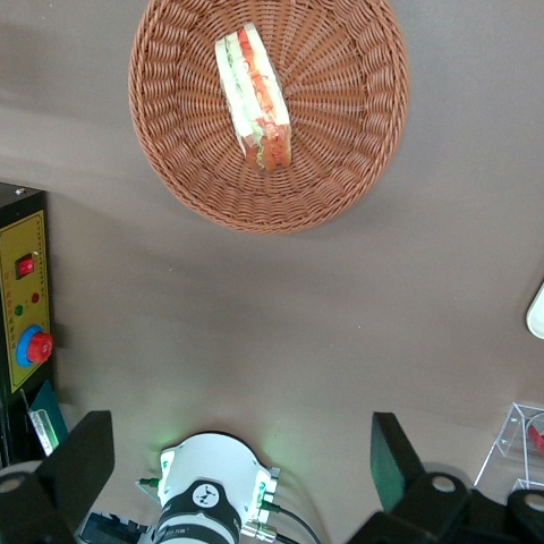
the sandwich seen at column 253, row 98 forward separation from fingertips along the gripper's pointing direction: 27.9 cm.
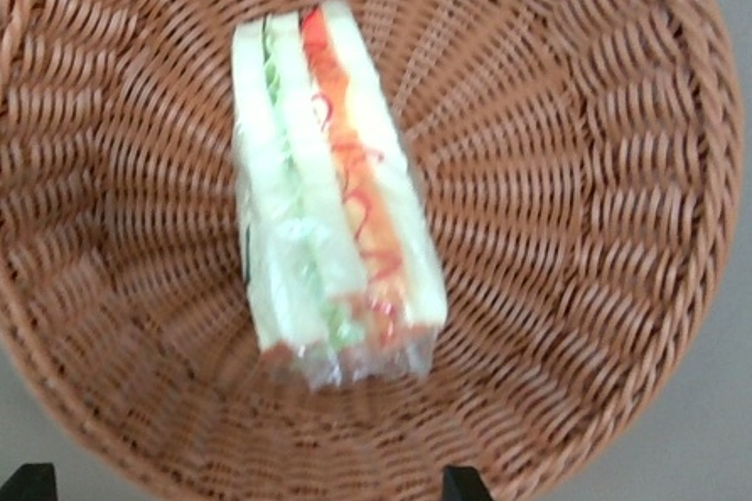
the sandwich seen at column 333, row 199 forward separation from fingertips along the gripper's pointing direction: 4.2 cm.
